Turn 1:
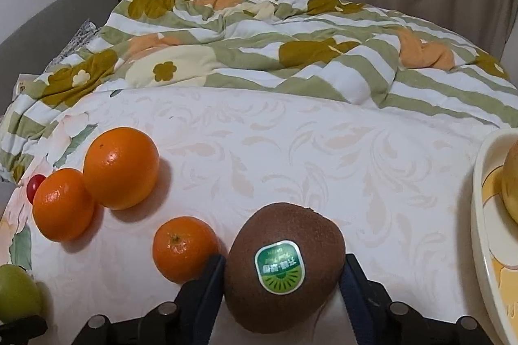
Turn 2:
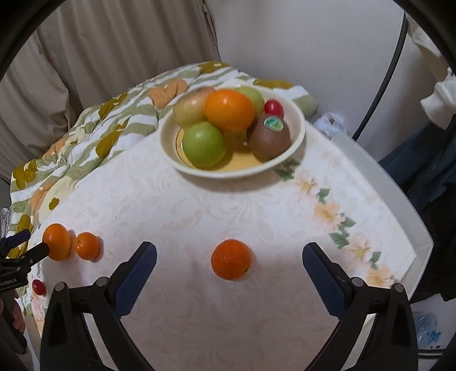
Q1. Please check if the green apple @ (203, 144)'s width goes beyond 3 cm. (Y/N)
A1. Y

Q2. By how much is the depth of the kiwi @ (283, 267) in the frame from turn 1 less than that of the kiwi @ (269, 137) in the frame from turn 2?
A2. 8 cm

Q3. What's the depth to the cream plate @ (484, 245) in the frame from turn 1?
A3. 10 cm

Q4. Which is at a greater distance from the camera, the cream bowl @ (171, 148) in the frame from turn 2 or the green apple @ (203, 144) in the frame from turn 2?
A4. the cream bowl

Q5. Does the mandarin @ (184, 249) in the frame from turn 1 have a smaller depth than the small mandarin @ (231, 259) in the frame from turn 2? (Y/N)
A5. Y

